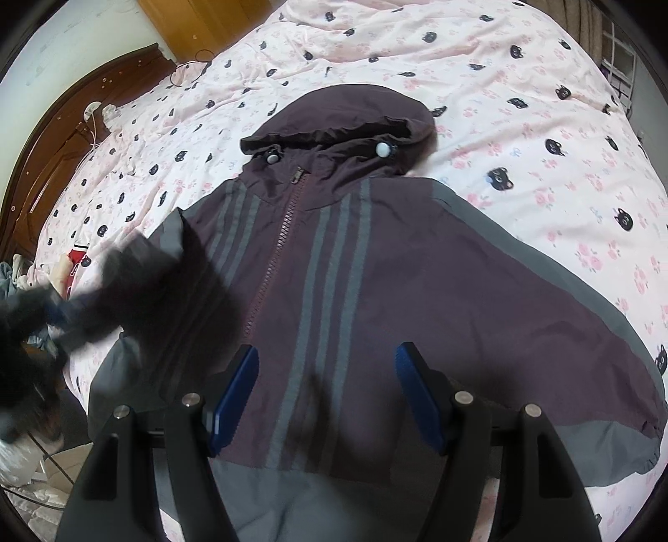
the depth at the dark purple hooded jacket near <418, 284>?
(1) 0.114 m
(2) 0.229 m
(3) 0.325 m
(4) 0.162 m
4
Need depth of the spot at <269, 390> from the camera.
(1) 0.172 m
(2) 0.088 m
1
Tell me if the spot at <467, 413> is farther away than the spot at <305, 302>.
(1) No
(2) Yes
1
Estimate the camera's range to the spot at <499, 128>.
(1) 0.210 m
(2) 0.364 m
1
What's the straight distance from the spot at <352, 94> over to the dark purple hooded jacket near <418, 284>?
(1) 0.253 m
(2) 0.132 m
1
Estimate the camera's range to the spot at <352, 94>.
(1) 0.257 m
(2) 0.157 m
1
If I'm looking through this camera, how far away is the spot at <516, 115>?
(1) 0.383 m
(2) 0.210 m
2
